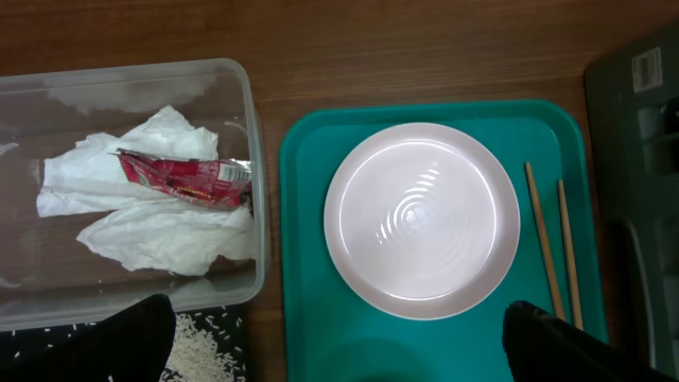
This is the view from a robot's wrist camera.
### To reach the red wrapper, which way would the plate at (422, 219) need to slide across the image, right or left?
left

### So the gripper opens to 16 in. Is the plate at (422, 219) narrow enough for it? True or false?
True.

